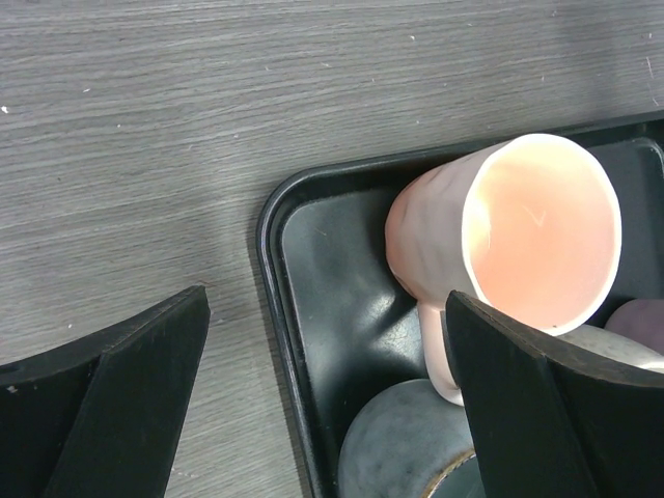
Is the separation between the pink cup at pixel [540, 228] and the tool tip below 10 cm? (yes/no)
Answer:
no
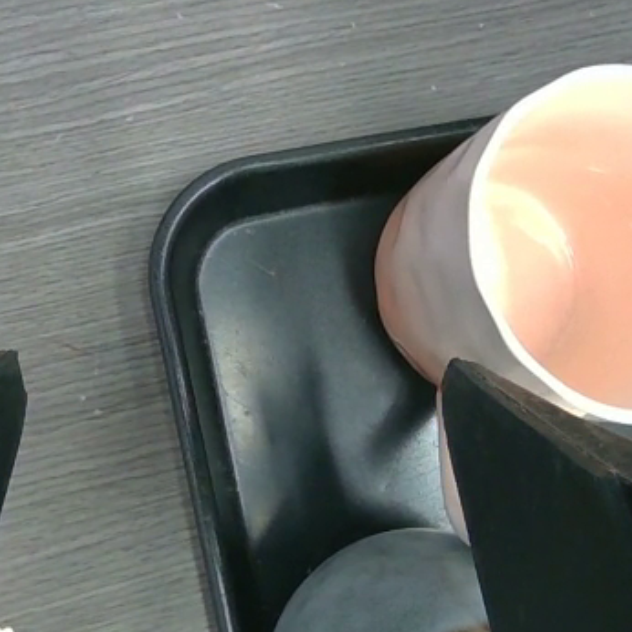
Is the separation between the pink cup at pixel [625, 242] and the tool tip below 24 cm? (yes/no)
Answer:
yes
